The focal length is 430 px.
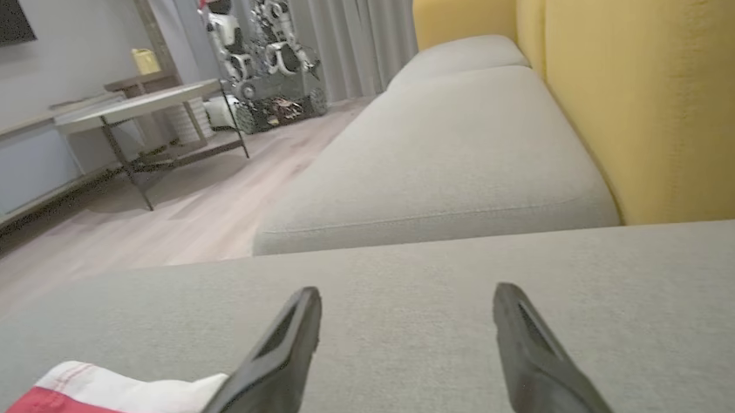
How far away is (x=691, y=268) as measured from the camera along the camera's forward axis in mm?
300

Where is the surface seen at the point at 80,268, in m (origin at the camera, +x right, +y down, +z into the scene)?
(-1.080, 0.238, 1.670)

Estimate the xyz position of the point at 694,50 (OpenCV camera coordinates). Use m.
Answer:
(0.321, -0.154, 0.413)

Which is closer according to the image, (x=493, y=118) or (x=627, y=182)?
(x=627, y=182)

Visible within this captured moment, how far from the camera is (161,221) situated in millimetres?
1950

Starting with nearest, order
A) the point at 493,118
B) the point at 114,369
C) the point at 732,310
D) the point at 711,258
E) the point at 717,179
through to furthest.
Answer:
the point at 732,310 → the point at 711,258 → the point at 114,369 → the point at 717,179 → the point at 493,118

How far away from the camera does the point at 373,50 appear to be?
3766 mm

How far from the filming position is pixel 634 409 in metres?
0.202

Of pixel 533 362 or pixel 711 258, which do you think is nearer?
pixel 533 362

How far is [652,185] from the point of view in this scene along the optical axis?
1.626ft

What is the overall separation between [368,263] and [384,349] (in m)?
0.143

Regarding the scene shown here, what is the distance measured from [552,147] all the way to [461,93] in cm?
47.9

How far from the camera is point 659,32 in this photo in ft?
1.481

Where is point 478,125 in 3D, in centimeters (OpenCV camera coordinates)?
(21.2, -15.2, 83.2)

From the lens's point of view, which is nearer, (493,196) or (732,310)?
(732,310)

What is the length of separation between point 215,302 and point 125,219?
6.478 ft

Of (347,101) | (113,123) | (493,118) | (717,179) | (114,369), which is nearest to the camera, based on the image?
(114,369)

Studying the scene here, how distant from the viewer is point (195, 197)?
7.207ft

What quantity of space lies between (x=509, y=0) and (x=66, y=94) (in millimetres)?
2713

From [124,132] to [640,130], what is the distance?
3.029 m

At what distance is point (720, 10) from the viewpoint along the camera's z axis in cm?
38.9

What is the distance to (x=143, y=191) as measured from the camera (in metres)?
2.138

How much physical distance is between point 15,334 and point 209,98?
3428 millimetres
